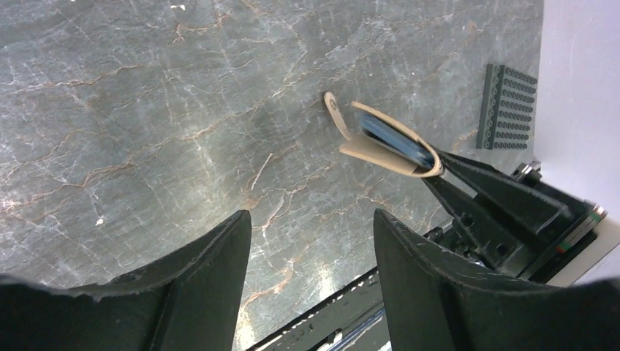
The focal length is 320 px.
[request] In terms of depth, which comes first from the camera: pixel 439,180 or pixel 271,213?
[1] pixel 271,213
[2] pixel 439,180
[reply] 2
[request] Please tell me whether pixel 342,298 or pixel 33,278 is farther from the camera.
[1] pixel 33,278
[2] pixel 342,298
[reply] 2
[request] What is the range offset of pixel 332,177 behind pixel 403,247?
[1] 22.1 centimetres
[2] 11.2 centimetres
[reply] 1
